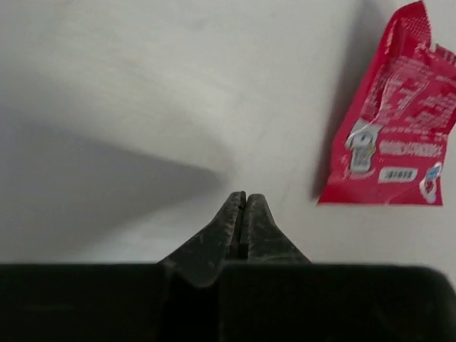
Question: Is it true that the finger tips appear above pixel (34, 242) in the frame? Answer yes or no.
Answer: Yes

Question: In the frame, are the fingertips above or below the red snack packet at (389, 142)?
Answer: Below

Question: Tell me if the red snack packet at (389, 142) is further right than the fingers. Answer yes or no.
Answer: Yes

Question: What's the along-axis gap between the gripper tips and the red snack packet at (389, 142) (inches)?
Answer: 1.8 inches

